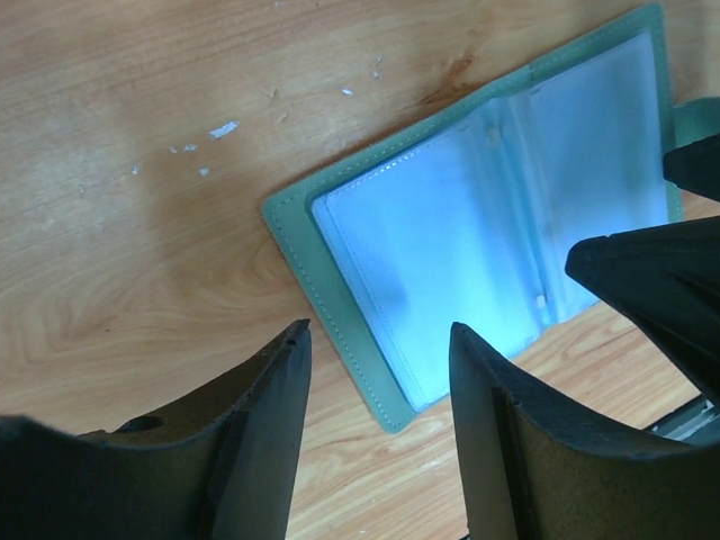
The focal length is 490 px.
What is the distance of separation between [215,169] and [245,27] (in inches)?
1.56

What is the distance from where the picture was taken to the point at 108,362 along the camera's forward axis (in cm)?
15.2

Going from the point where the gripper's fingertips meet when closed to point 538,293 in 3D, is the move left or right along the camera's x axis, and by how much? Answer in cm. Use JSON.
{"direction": "right", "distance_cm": 6.4}

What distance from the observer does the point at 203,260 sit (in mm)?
151

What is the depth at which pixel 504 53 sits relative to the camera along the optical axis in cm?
16.0

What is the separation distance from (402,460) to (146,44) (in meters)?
0.174

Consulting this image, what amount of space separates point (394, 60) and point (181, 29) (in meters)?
0.061

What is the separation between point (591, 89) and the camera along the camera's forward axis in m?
0.167

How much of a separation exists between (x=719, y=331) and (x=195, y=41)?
0.527ft

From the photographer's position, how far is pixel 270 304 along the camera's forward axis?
0.162 meters

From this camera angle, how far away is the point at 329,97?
14.7cm

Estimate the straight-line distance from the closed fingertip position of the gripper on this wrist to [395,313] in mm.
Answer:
24

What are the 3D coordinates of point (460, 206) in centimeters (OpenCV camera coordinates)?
(3.5, -2.2, 16.5)

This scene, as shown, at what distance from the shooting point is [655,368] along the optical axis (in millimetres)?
239

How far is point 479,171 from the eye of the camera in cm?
16.4

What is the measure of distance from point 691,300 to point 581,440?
0.085 metres

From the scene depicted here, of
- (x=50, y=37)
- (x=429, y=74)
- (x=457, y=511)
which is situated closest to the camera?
(x=50, y=37)

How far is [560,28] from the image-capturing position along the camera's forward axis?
0.163 meters

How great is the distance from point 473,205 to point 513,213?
0.056 ft

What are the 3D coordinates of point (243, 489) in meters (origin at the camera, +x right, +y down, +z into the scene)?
(-0.018, 0.035, 0.077)

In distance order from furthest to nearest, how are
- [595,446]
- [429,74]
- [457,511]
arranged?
[457,511], [429,74], [595,446]

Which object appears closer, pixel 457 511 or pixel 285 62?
pixel 285 62

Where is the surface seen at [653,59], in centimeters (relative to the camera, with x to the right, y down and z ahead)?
(10.8, -7.7, 17.3)

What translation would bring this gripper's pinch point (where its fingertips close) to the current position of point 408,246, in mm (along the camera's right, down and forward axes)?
(11, -27, 16)

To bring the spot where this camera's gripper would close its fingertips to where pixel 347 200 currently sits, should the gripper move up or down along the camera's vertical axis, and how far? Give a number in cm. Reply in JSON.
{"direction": "up", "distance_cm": 4.1}

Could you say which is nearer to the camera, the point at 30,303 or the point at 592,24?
the point at 30,303
